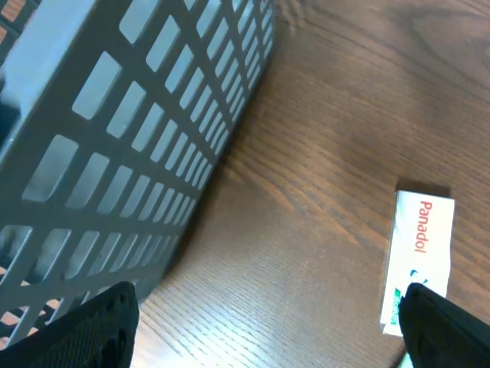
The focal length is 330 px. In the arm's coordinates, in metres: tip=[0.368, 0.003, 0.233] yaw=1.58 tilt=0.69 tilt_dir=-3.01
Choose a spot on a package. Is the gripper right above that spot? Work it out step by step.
Package: pixel (421, 236)
Spot straight below the gripper: (288, 274)
Error right in the image: about 0.121 m
Error up in the image: about 0.035 m
Image right, in the arm's axes = (cos(yaw), sin(yaw)) = (cos(1.58), sin(1.58)) = (-0.009, 1.000)
Image up, in the arm's axes = (-sin(yaw), cos(yaw)) = (-1.000, -0.009)
Move = error right * image right + error up * image up = 0.121 * (-0.009, 1.000) + 0.035 * (-1.000, -0.009) = (-0.036, 0.121) m
New position = tip + move = (0.368, 0.003) + (-0.036, 0.121) = (0.332, 0.124) m
Distance to move = sqrt((-0.036)^2 + 0.121^2) = 0.126 m
Lined up (within 0.02 m)? 0.126 >= 0.02, so no
